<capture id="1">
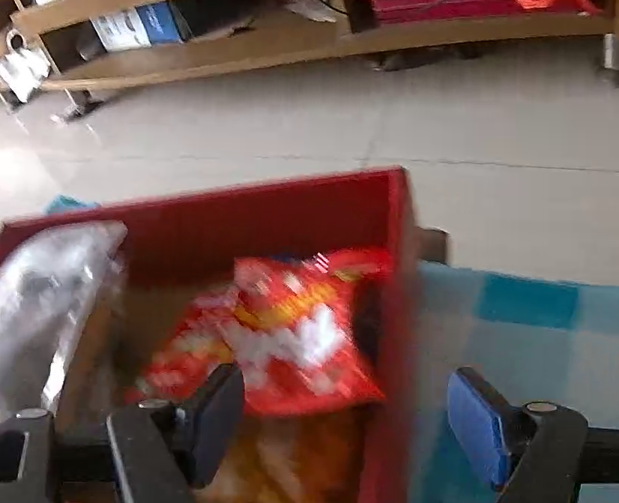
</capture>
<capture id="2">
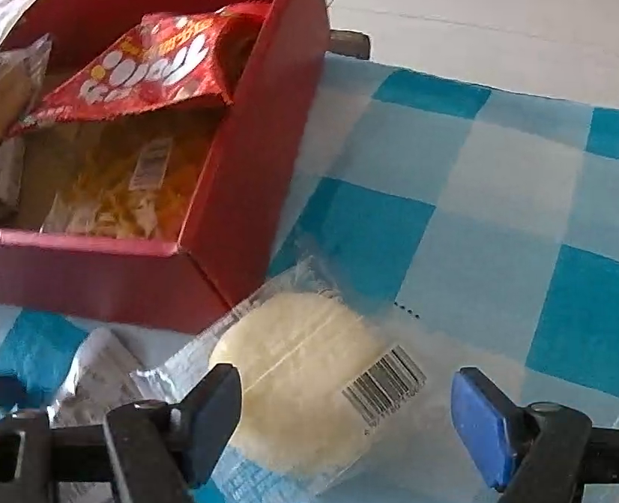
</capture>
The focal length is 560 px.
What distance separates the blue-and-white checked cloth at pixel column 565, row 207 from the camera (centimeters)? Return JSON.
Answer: {"value_cm": 21.9}
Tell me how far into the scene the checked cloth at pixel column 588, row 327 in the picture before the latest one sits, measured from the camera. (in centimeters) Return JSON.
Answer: {"value_cm": 25.5}
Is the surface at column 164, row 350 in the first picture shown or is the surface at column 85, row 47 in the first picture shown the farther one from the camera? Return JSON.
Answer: {"value": "surface at column 85, row 47 in the first picture shown"}
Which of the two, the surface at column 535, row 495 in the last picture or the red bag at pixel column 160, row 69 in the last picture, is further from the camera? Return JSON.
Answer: {"value": "red bag at pixel column 160, row 69 in the last picture"}
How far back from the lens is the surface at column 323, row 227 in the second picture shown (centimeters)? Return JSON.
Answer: {"value_cm": 23.6}
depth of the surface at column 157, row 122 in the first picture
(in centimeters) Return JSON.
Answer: {"value_cm": 104.6}
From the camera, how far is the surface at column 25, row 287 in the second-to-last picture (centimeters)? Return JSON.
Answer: {"value_cm": 26.3}
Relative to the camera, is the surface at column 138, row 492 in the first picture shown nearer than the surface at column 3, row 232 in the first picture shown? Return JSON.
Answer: {"value": true}
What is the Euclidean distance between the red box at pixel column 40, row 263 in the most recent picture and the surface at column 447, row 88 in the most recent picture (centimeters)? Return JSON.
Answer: {"value_cm": 21.2}
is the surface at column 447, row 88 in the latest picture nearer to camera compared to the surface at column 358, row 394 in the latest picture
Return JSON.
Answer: {"value": false}
